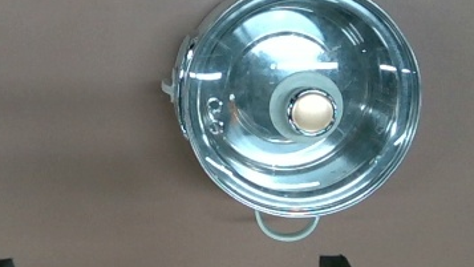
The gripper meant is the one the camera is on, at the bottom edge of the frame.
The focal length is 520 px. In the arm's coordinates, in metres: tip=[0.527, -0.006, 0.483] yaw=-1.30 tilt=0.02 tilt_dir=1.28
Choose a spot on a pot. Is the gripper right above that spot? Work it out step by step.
Pot: pixel (302, 104)
Where the gripper would land: (194, 99)
Offset right in the image ~ 0.099 m
Offset up in the image ~ 0.005 m
Image right, in the arm's axes = (cos(yaw), sin(yaw)) = (cos(-1.30), sin(-1.30)) = (0.267, -0.964)
Image up, in the arm's axes = (-sin(yaw), cos(yaw)) = (0.964, 0.267)
Move = offset right * image right + offset up * image up = 0.099 * (0.267, -0.964) + 0.005 * (0.964, 0.267) = (0.031, -0.094) m
New position = tip + move = (0.527, -0.006) + (0.031, -0.094) = (0.558, -0.100) m
Length of the move = sqrt(0.031**2 + (-0.094)**2) = 0.099 m
Lined up (within 0.02 m)? 0.099 >= 0.02, so no
